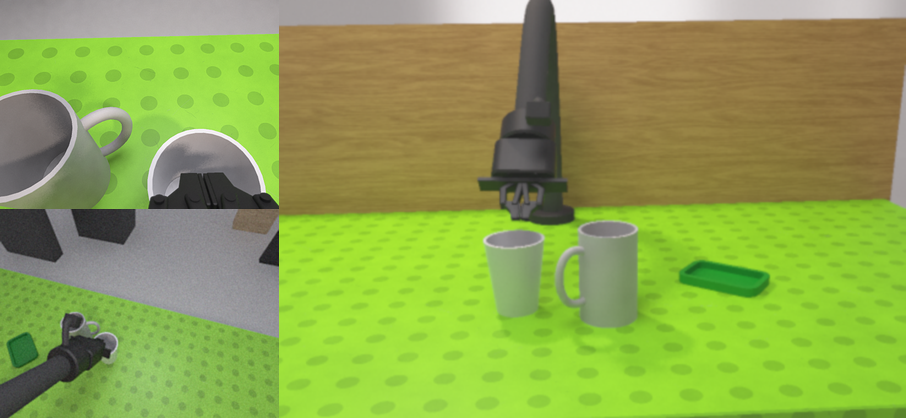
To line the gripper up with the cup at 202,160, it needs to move 0.6 in to the right.
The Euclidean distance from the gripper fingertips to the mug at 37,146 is 6.3 in.
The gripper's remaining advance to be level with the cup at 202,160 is 2.7 in.
